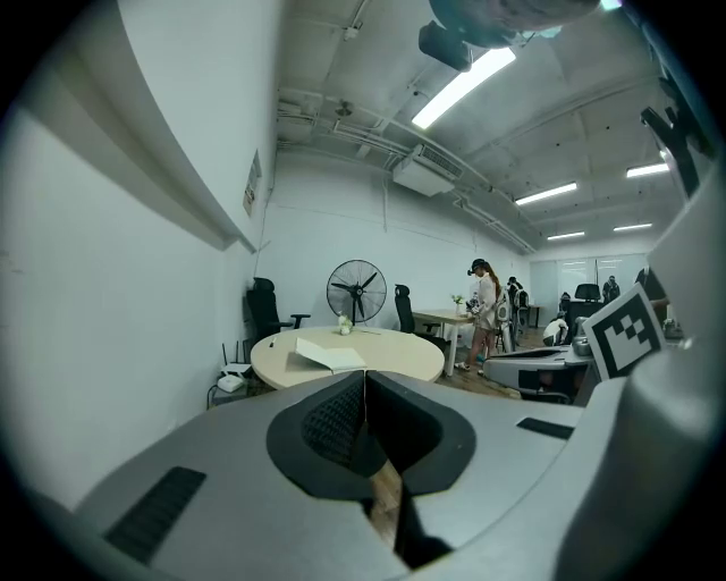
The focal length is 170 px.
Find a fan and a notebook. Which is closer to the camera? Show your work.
Fan: at (356, 292), depth ≈ 213.1 cm
Notebook: at (330, 354), depth ≈ 74.8 cm
Compare the depths: 74.8 < 213.1
Closer to the camera: notebook
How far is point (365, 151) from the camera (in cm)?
234.6
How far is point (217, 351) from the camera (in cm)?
106.2
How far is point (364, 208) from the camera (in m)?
2.612
